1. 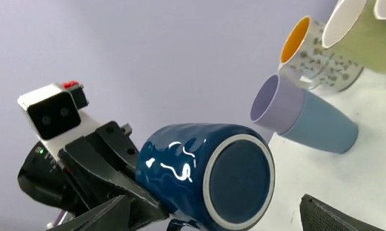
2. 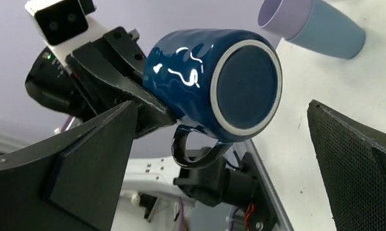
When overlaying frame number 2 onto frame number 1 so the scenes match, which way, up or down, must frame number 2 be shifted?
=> Down
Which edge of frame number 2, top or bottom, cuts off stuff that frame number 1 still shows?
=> Top
